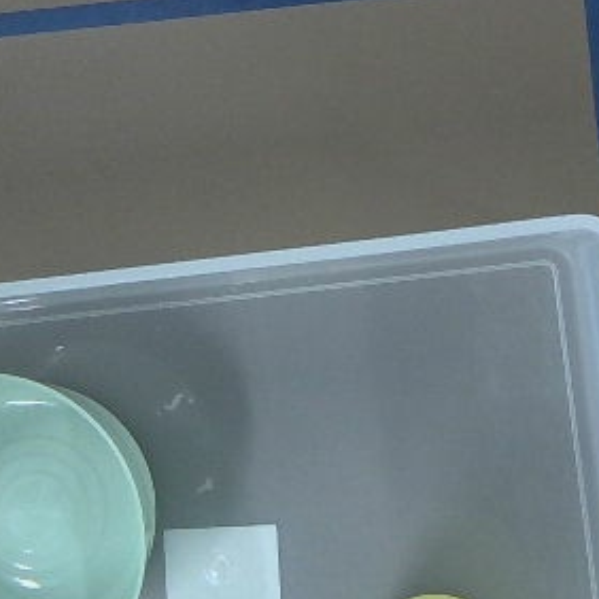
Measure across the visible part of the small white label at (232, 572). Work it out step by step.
Actual size: about 4.4 cm
Edges: (167, 575), (280, 570)
Size in the image = sqrt((280 - 167)^2 + (575 - 570)^2) = 113 px
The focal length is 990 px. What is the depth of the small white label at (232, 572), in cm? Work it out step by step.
Depth = focal length * actual size / size in the image = 990 * 4.4 / 113 = 38.5 cm
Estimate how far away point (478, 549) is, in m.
0.374
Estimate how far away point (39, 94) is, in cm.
39.9
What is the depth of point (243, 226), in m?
0.391
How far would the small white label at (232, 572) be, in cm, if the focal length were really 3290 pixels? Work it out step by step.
Depth = focal length * actual size / size in the image = 3290 * 4.4 / 113 = 128.1 cm
